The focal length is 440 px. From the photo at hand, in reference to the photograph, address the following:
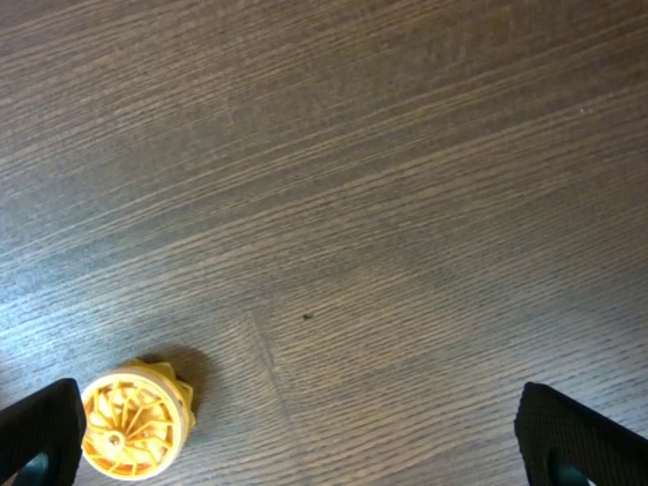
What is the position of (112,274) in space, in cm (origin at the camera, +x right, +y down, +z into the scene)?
(-10.6, 1.6, 21.5)

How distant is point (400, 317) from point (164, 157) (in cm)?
14.1

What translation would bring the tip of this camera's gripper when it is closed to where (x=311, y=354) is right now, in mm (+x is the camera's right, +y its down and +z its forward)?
(-2, 21, 122)

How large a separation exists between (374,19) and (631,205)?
153mm

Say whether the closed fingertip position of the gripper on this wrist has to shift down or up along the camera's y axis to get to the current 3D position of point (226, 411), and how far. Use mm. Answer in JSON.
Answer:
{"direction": "down", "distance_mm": 50}

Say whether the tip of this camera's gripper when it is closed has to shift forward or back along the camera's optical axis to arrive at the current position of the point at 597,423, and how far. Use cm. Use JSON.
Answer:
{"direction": "back", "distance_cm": 2.0}

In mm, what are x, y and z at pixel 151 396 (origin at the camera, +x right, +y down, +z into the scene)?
(-77, 69, 192)

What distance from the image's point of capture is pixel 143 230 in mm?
214

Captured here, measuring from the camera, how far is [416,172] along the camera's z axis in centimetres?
21.5

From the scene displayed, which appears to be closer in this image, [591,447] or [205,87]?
[591,447]

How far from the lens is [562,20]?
0.213 m

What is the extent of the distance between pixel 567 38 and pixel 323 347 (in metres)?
0.190

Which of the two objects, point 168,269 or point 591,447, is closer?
point 591,447

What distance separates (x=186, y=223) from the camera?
21.4cm

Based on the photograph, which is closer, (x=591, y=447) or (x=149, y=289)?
(x=591, y=447)

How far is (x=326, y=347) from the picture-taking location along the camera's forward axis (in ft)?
0.712

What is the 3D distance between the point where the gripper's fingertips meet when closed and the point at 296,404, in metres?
0.132

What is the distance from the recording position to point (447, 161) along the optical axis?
215 millimetres

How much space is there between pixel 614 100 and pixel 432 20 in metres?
0.095

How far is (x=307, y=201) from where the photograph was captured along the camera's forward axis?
0.215 meters

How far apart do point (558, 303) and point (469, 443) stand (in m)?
0.082

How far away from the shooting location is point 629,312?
0.218m

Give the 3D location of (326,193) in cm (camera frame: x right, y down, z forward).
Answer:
(0.1, -2.4, 21.5)

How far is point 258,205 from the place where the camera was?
0.215m

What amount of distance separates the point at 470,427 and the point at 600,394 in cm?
6.5
